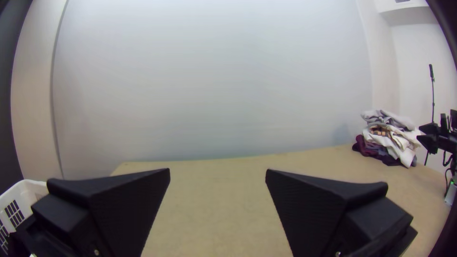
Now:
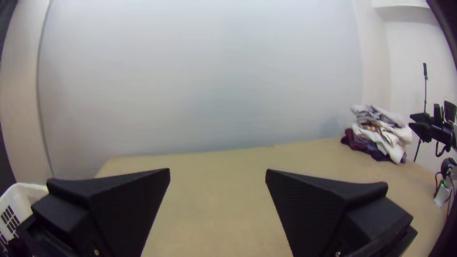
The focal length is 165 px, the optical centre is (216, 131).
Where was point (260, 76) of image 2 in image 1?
[271, 84]
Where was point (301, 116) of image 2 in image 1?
[311, 124]
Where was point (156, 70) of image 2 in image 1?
[169, 77]
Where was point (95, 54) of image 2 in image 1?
[108, 60]
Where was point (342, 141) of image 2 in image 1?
[353, 148]
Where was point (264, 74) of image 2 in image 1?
[275, 82]
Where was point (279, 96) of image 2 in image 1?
[290, 104]
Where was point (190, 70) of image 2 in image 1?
[202, 77]
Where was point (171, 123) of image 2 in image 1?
[182, 129]
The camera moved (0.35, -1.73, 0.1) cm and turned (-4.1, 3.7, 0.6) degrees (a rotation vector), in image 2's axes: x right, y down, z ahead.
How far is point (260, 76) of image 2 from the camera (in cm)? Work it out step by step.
Same point in image 1: (271, 84)
Lens distortion: small
Without the rotation = (271, 84) rotated by (4.1, -3.7, -0.6) degrees = (260, 71)
Shift in y = 71 - 76 = -5 px, too small to triangulate
Depth by eye ≈ 58.9 cm
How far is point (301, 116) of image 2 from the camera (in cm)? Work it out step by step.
Same point in image 1: (311, 124)
Lens distortion: too large to triangulate
Depth by eye ≈ 68.7 cm
